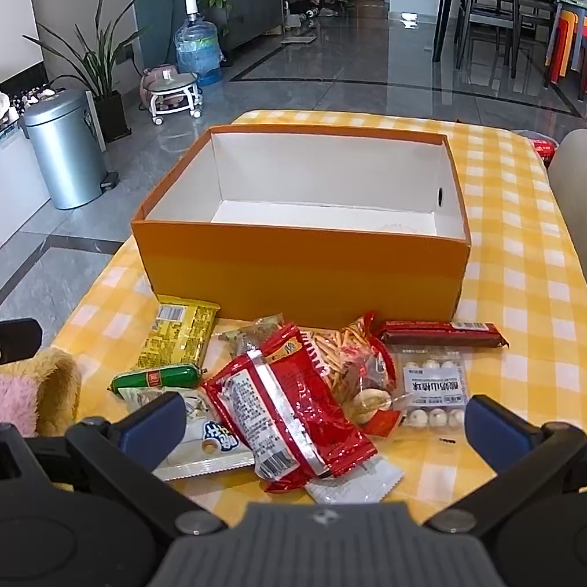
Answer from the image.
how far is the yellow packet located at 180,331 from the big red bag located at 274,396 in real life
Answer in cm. approximately 14.1 centimetres
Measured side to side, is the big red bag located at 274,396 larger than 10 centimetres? no
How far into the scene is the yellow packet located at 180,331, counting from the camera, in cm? approximately 39.2 centimetres
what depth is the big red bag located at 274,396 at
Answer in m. approximately 0.300 metres
